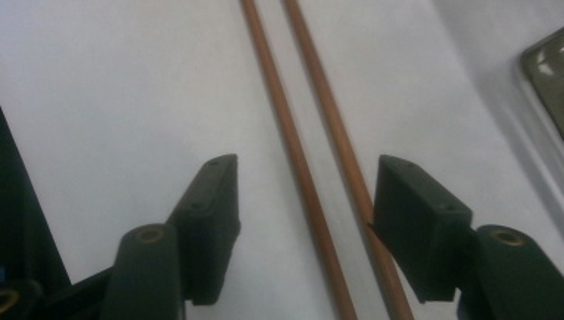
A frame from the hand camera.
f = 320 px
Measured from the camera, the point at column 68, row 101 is 153 mm away.
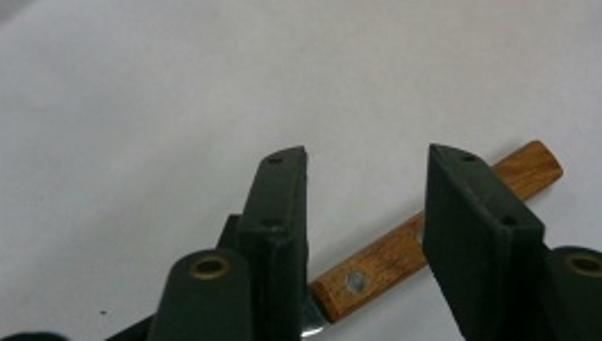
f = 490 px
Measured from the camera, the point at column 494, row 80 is 186 mm away.
